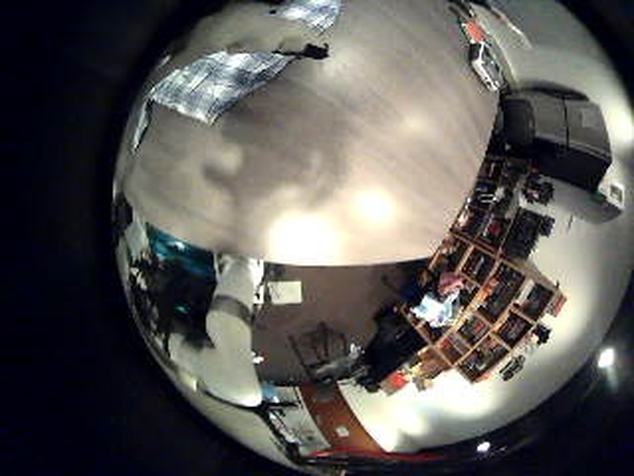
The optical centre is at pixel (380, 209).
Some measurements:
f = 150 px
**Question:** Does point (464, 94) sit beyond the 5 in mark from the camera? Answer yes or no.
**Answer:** yes

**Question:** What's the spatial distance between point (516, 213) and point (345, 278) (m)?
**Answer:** My estimate is 1.97 m.

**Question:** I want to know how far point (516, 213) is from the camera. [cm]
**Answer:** 130 cm from the camera.

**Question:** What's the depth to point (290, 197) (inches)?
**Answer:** Looks like 9 in.

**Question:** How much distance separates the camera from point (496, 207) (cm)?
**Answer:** 160 cm from the camera.

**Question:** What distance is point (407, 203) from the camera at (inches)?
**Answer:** Estimated at 14 in.

